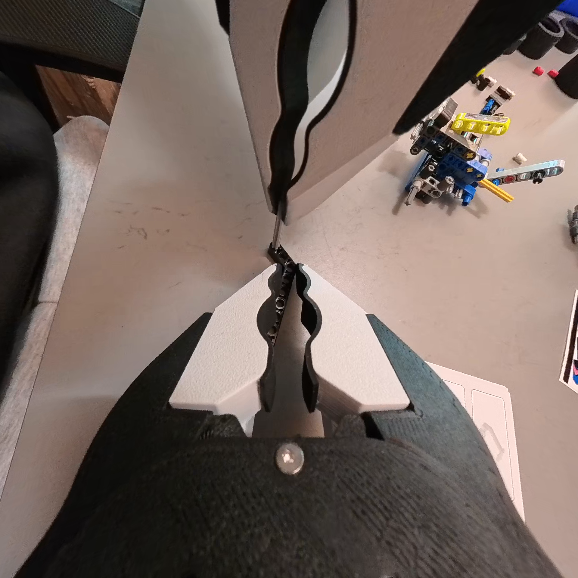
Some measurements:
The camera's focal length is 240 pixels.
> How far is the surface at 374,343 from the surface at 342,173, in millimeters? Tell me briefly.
60 mm
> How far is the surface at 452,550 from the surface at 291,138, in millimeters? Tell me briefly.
121 mm
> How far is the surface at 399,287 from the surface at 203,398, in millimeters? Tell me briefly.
150 mm
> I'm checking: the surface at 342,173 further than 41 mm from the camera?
Yes.
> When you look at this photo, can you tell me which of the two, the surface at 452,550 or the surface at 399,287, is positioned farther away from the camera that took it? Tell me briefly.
That's the surface at 399,287.
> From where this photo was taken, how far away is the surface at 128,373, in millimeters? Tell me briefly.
About 124 mm.
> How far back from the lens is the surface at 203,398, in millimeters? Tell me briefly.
64 mm from the camera.
